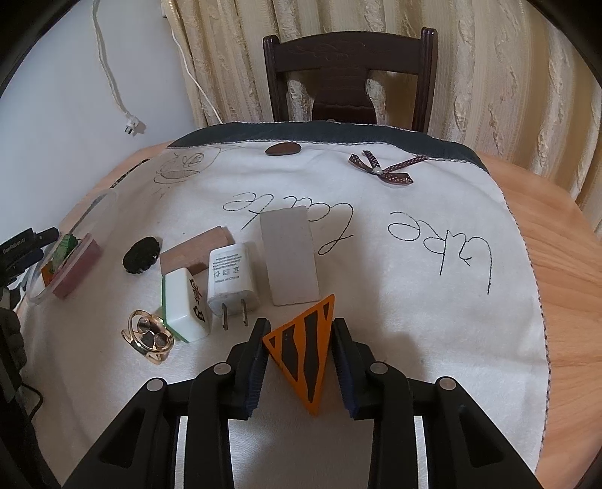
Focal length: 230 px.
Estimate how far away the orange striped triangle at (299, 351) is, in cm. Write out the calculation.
Physical size ≈ 2.7 cm
Edges: (265, 346), (326, 355)
Size in pixels = √((326 − 265)² + (355 − 346)²) = 62 px
Depth = focal length × physical size ÷ size in pixels = 230 × 2.7 ÷ 62 = 10.0 cm
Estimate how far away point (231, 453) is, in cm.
8.5
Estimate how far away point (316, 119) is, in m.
0.468
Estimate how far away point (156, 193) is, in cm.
27.1
